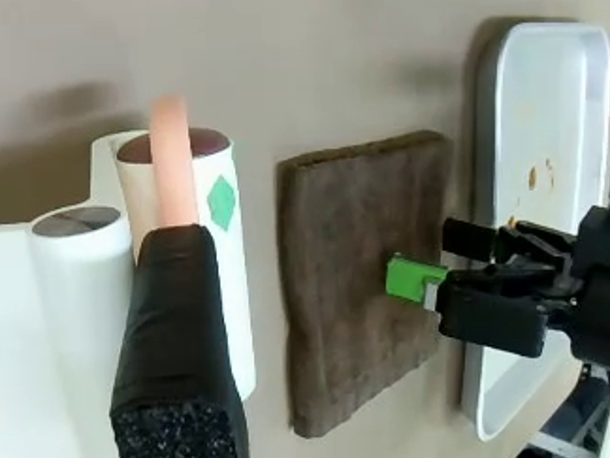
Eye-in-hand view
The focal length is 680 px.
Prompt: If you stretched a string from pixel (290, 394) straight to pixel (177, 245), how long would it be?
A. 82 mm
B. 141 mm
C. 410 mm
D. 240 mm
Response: D. 240 mm

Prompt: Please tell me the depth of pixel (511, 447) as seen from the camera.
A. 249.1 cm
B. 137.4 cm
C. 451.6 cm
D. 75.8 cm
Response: D. 75.8 cm

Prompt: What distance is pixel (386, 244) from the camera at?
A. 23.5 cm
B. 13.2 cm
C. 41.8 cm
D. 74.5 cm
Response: C. 41.8 cm

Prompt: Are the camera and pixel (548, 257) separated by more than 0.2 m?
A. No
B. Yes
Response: B. Yes

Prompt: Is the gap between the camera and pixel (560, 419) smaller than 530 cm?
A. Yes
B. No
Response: A. Yes

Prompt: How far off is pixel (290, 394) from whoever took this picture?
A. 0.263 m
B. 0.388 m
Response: B. 0.388 m

